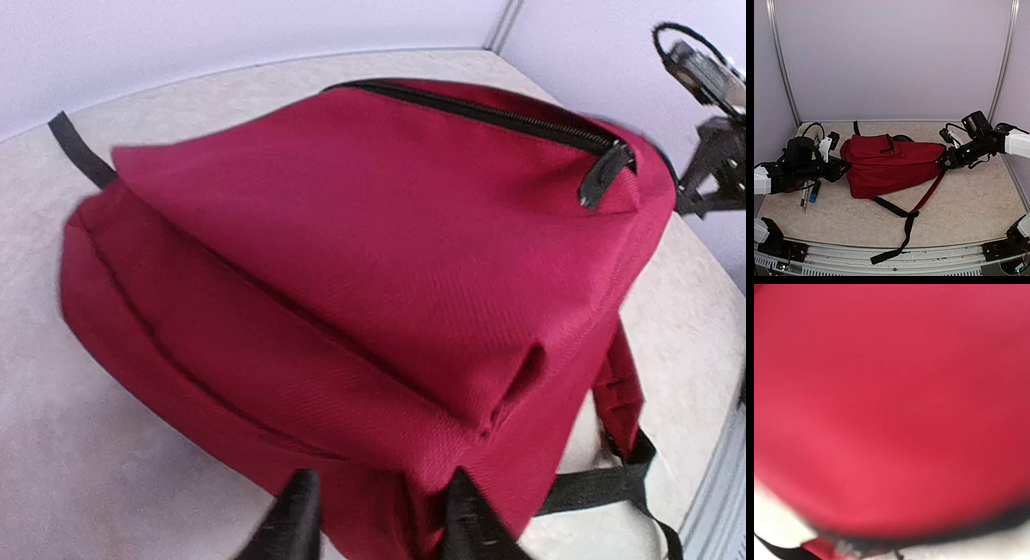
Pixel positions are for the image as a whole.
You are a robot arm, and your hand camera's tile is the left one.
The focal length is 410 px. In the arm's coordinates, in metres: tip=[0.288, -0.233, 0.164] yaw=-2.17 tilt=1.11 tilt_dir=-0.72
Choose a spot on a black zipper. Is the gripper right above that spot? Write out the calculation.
Black zipper: pixel (490, 111)
Going straight down, the gripper lands at: (378, 485)
Gap right in the picture ≈ 0.056 m
Gap up in the picture ≈ 0.161 m
Picture right, in the arm's axes = (cos(yaw), sin(yaw)) = (cos(-2.17), sin(-2.17)) = (-0.564, -0.826)
Picture up, in the arm's axes = (-sin(yaw), cos(yaw)) = (0.826, -0.564)
Move = gap right × picture right + gap up × picture up = 0.056 × (-0.564, -0.826) + 0.161 × (0.826, -0.564) = (0.101, -0.137) m
Goal = tip + move = (0.288, -0.233) + (0.101, -0.137) = (0.389, -0.370) m
Length of the move = √(0.101² + (-0.137)²) = 0.170 m
Lined up (within 0.02 m)? 0.170 ≥ 0.02, so no
